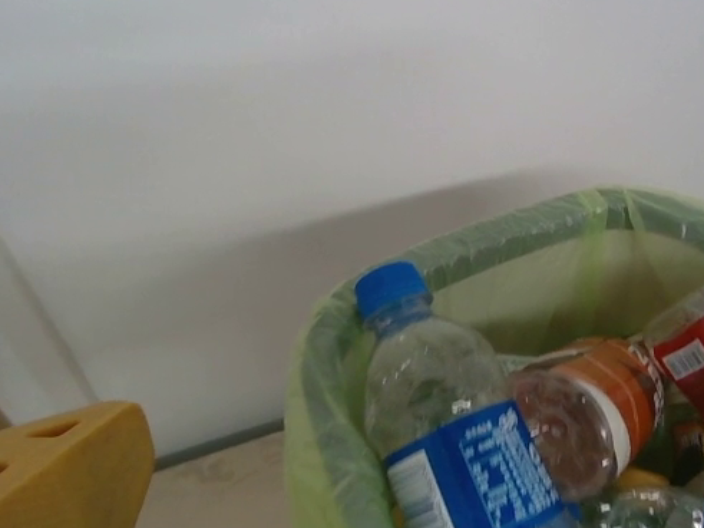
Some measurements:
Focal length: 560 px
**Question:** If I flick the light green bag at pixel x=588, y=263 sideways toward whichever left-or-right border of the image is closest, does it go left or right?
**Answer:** right

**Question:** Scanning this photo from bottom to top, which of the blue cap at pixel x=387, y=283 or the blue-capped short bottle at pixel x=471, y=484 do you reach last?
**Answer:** the blue cap

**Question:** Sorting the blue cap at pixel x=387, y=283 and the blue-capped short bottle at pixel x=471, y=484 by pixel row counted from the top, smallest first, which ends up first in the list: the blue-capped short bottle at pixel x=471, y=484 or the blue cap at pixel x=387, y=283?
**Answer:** the blue cap

